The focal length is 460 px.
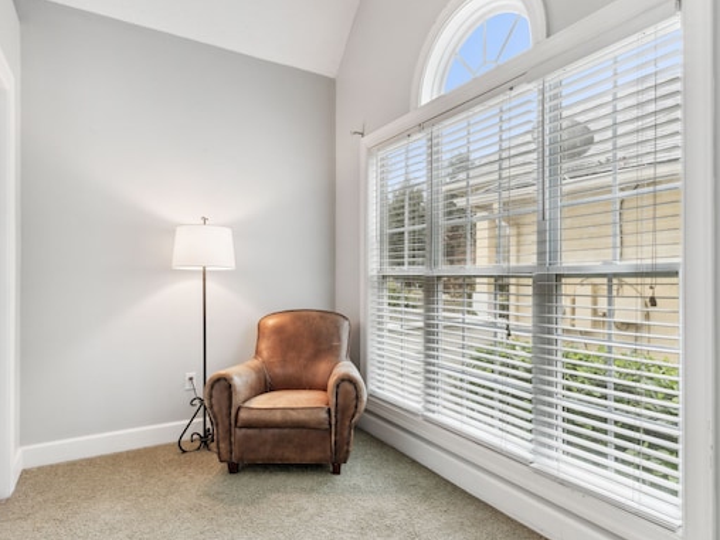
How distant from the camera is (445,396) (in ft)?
8.44

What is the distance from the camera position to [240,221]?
341 cm

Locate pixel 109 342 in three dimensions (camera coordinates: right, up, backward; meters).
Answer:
(-1.58, -0.46, -2.98)

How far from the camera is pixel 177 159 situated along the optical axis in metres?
3.19

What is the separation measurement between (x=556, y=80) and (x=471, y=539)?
1956 millimetres

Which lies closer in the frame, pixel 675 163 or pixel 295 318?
pixel 675 163

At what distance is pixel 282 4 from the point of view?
131 inches

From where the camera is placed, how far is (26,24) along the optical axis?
276 cm

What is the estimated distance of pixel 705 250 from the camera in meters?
1.42

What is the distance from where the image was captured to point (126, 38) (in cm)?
305

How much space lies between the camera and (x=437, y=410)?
2.64 m

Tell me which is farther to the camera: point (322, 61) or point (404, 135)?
point (322, 61)

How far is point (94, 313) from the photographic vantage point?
2934 millimetres

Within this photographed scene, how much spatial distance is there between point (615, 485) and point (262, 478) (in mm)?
1746

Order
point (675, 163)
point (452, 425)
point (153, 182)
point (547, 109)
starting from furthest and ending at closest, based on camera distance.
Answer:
point (153, 182) > point (452, 425) > point (547, 109) > point (675, 163)

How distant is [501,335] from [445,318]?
0.44 m

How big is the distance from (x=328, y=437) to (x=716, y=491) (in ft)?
5.71

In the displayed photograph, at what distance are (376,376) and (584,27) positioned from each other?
2340mm

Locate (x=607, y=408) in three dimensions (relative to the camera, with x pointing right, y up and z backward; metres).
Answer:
(0.95, -0.53, -1.74)

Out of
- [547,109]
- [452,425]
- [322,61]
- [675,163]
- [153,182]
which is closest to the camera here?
[675,163]

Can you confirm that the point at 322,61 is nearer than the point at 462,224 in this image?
No

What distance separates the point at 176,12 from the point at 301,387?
260cm

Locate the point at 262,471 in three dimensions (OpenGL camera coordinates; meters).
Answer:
(-0.55, -1.14, -2.64)
